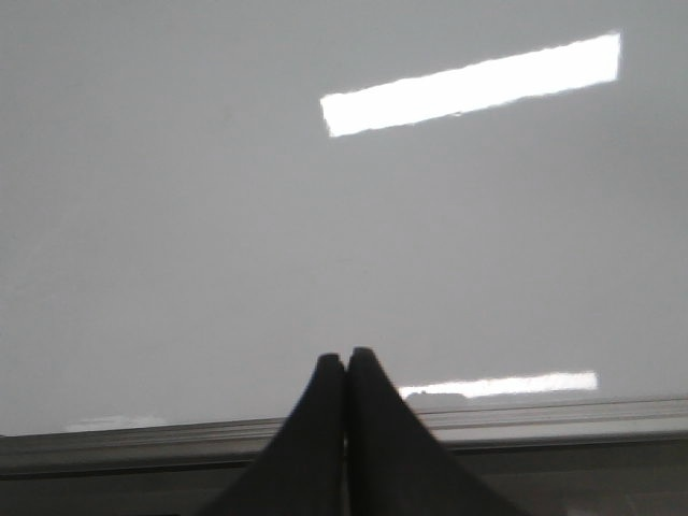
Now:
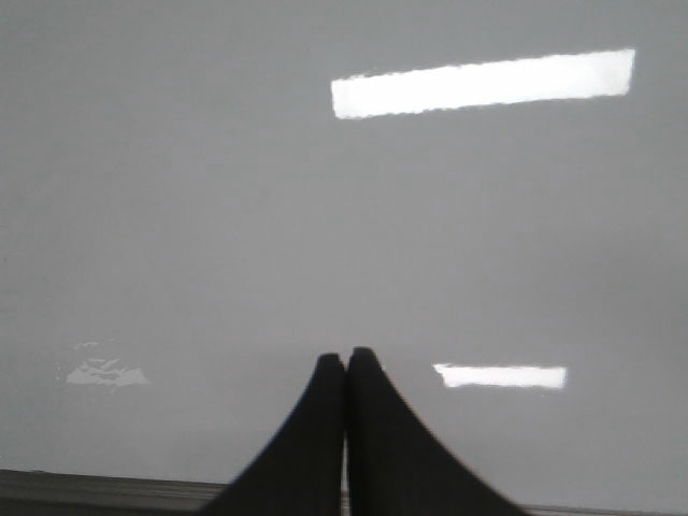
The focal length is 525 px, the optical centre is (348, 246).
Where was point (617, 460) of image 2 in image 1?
[649, 340]
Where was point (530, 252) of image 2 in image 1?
[520, 130]
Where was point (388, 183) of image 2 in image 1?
[358, 82]
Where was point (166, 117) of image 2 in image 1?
[117, 52]
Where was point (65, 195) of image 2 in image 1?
[16, 143]
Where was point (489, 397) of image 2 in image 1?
[492, 289]
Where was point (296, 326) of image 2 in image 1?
[270, 243]
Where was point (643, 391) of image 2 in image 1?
[668, 260]
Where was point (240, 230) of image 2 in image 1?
[202, 152]
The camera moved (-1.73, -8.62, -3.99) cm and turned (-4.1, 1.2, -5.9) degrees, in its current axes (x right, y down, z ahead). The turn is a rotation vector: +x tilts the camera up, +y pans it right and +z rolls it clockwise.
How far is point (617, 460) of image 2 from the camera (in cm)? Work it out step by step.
In image 1: (649, 340)
Lens distortion: small
With the camera's turn undone = (649, 340) rotated by (4.1, -1.2, 5.9) degrees = (622, 330)
Shift in y = 330 - 460 = -130 px
Pixels from centre = 330 - 246 = 84 px
Depth = (focal length * move down - pixels from centre * move ahead) / shift = (525 * (-8.62) - 84 * (-3.99)) / (-130) = (-4525.5 - (-335.16)) / (-130) = -4190.34 / (-130) = 32.2 cm
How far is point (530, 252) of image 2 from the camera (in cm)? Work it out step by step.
In image 1: (520, 130)
Lens distortion: small
With the camera's turn undone = (520, 130) rotated by (4.1, -1.2, 5.9) degrees = (524, 109)
Shift in y = 109 - 252 = -143 px
Pixels from centre = 109 - 246 = -137 px
Depth = (focal length * move down - pixels from centre * move ahead) / shift = (525 * (-8.62) - (-137) * (-3.99)) / (-143) = (-4525.5 - 546.63) / (-143) = -5072.13 / (-143) = 35.5 cm
